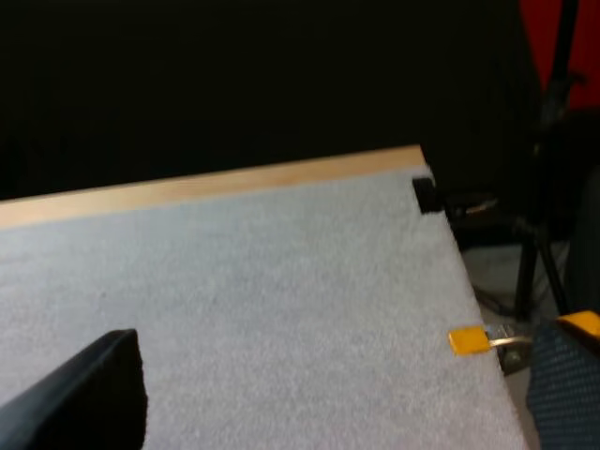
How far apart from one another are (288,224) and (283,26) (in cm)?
57.8

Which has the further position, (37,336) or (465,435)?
(37,336)

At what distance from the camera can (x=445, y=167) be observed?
1076mm

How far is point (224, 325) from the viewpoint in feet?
1.946

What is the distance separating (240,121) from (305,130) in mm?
118

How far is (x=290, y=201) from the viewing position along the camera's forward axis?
0.712m

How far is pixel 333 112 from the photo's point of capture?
1.045 m

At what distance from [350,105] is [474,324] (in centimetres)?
60.5

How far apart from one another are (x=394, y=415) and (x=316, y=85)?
0.718 metres

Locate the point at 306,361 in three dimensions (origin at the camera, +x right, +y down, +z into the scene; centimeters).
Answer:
(-0.1, 12.4, 55.3)

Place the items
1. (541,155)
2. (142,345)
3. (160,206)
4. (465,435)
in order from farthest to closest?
(541,155) → (160,206) → (142,345) → (465,435)

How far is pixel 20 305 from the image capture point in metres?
0.653

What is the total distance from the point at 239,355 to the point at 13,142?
0.698 metres

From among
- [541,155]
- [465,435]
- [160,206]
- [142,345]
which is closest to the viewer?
[465,435]

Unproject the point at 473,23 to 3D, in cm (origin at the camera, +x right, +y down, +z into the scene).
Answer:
(34.0, -42.8, 117.1)

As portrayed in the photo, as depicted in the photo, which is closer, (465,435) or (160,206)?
(465,435)

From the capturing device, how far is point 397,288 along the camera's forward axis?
23.68 inches

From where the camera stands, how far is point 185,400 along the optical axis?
1.786 feet

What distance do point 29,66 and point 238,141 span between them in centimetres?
41.3

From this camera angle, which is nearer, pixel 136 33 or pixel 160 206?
pixel 160 206

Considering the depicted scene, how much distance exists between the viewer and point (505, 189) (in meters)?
1.125

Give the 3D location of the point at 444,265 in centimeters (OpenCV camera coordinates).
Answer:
(14.9, 3.4, 61.6)

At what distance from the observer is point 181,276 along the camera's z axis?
0.648 meters
